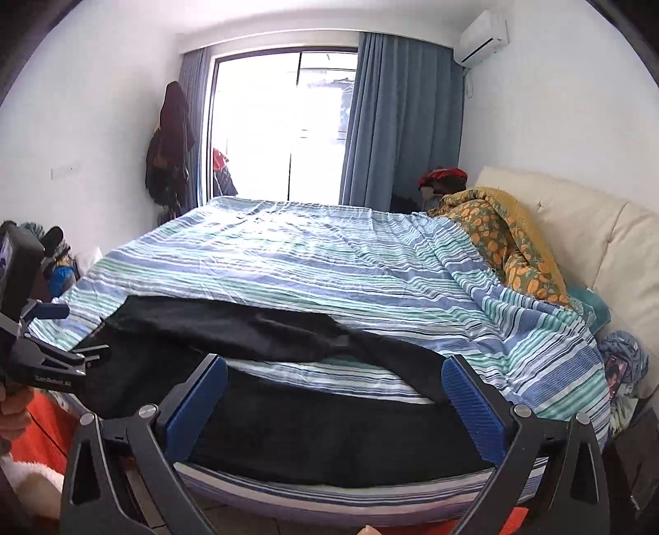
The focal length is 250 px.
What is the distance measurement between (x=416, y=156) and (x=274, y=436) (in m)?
2.694

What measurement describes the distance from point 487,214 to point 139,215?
9.894 feet

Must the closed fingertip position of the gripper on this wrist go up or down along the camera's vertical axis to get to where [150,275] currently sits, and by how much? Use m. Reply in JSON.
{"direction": "up", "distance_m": 0.064}

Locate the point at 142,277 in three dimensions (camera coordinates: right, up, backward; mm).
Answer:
(-659, 18, -698)

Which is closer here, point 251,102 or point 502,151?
point 502,151

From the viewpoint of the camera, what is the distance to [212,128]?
2479mm

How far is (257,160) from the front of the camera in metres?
2.836

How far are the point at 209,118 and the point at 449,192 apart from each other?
2908 mm

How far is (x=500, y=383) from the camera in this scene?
0.432 meters

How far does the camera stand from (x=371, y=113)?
204.3 centimetres

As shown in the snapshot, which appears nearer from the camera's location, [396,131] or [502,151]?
[502,151]

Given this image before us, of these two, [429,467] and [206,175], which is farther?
[206,175]

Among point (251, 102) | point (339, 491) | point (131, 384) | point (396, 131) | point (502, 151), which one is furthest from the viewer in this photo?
point (251, 102)

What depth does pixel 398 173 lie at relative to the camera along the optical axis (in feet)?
7.855

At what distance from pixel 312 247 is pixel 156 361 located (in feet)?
2.605

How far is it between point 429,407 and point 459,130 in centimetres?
282.0

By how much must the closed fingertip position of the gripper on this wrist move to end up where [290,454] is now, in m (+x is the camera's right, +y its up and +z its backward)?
(-0.062, -0.214, -0.175)

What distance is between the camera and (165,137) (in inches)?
73.37

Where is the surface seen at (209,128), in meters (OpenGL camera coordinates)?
(-1.519, 1.909, -2.441)

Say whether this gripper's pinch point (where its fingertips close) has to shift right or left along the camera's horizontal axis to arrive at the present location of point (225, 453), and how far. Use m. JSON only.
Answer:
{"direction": "left", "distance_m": 0.160}

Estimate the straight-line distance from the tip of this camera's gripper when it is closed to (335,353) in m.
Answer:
0.410

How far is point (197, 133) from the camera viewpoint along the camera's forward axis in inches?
89.10

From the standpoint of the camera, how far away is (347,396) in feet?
1.363

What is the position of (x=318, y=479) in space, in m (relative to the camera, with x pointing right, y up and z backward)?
(-0.019, -0.272, -0.273)

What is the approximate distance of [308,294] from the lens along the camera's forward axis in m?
0.731

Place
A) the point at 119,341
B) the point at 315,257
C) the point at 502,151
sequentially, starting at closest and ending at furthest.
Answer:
the point at 119,341 < the point at 315,257 < the point at 502,151

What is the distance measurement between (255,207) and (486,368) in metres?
1.617
